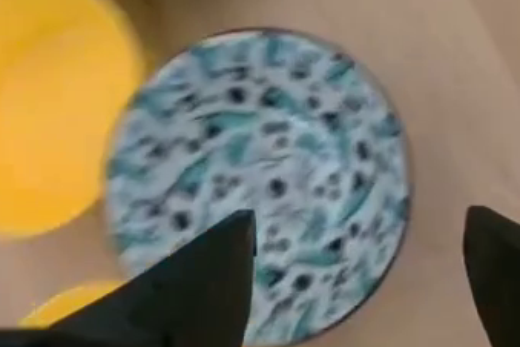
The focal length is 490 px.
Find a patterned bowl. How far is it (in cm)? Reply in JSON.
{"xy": [260, 129], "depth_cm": 21.8}
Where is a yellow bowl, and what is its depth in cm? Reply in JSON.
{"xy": [26, 69], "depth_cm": 23.9}
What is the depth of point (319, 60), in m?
0.184
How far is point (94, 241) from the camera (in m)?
0.255
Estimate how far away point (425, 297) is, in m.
0.220
